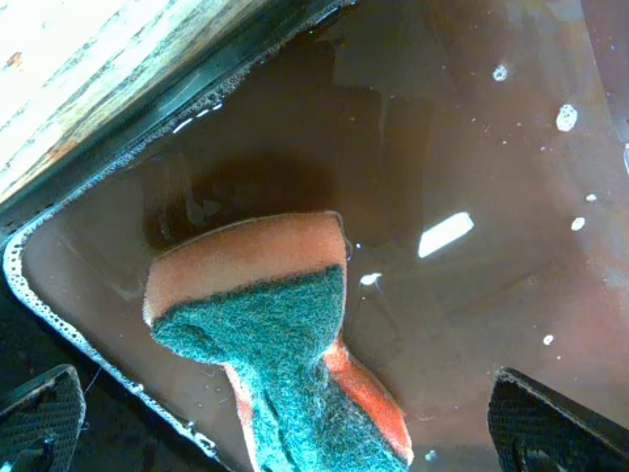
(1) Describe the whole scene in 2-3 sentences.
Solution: A glossy brown surface with a pale foamy line along its left edge fills most of the view, dotted with white specks and light reflections. A piece with fuzzy green and smooth orange parts lies near the bottom centre, and a light wood-grain surface with a dark edge is at the top left. Dark textured gripper fingers show in the two lower corners.
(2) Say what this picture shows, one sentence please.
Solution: A green and orange sponge-like item lies on a wet, shiny brown surface, with gripper fingers at the bottom corners.
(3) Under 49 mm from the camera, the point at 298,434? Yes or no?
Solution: no
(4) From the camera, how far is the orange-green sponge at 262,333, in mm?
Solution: Approximately 103 mm.
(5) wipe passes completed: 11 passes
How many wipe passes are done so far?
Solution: 11 passes
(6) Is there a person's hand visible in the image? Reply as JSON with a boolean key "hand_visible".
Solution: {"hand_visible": false}
